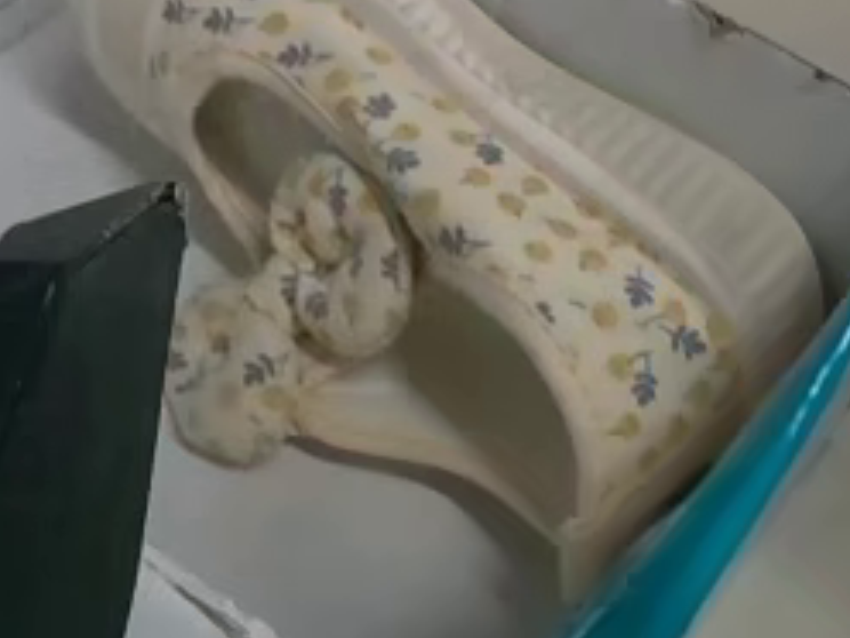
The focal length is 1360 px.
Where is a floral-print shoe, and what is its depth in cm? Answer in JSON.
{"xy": [519, 289], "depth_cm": 21.8}
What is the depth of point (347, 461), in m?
0.259
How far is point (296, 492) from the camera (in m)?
0.253
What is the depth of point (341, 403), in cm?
25.3
